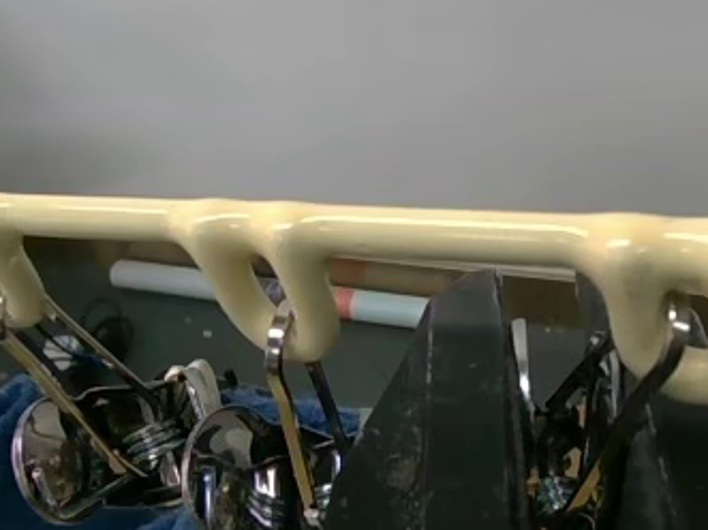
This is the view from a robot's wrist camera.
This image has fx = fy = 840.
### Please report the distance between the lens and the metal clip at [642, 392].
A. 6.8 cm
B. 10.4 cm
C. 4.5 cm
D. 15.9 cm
A

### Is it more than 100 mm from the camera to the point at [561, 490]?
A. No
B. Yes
A

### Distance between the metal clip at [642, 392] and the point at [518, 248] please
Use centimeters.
1.6 cm.

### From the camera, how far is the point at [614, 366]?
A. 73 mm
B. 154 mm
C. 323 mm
A

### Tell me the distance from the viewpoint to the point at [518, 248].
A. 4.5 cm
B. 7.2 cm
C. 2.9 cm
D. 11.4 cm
B

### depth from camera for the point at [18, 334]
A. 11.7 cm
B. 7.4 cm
A

